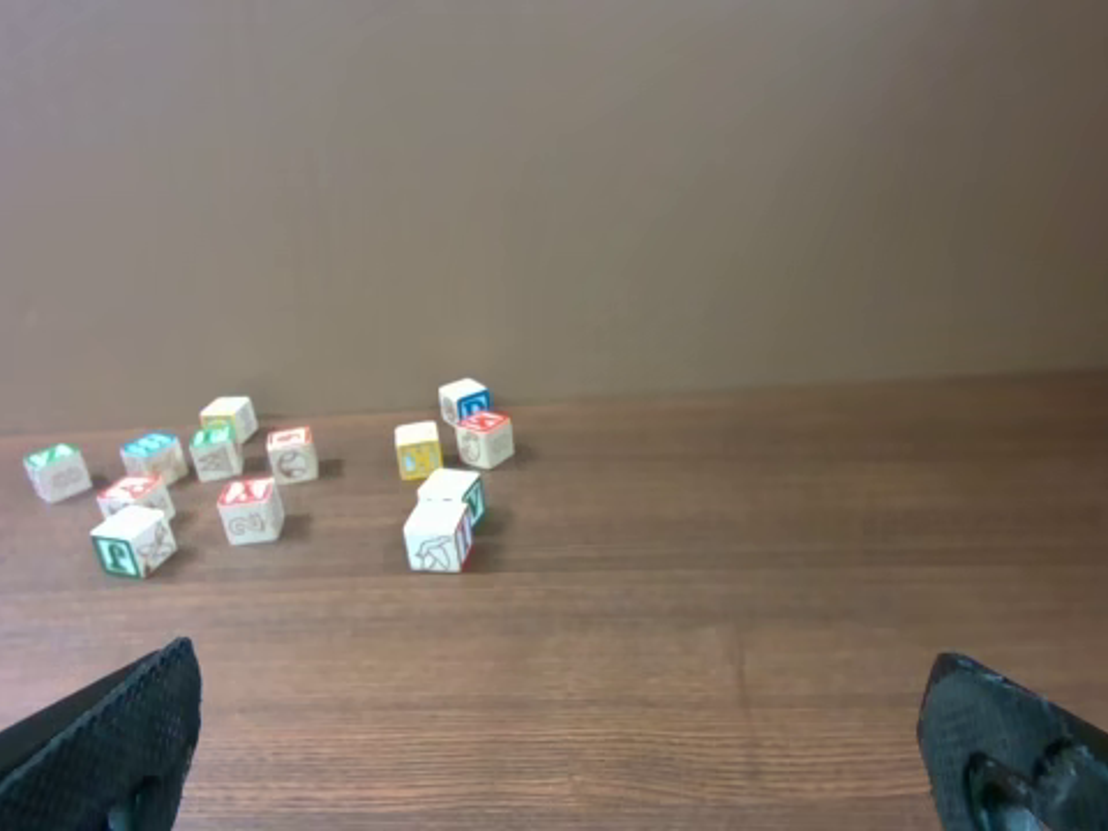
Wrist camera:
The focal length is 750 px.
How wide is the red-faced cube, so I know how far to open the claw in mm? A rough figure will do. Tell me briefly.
41 mm

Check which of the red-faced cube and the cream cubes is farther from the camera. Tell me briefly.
The farther one is the red-faced cube.

